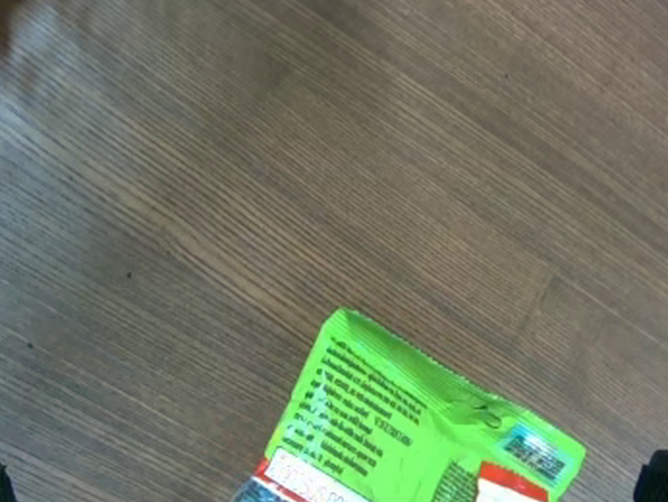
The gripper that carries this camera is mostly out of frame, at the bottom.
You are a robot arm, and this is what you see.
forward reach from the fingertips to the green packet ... 13 cm.
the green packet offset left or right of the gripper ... Right by 3 cm.
